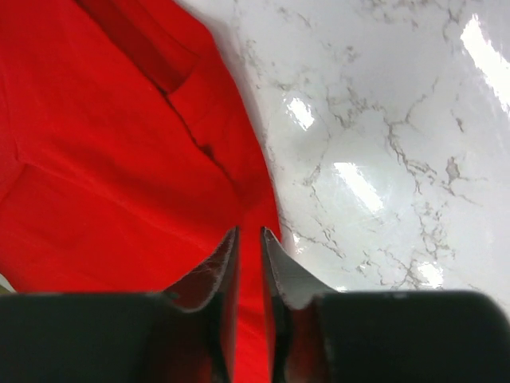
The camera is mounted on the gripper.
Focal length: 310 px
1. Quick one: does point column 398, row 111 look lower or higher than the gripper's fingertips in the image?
In the image, point column 398, row 111 appears higher than the gripper's fingertips.
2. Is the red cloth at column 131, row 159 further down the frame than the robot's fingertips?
No.
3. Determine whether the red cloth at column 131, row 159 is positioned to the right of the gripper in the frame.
no
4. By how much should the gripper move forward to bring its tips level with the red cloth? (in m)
The red cloth is 0.08 meters ahead.
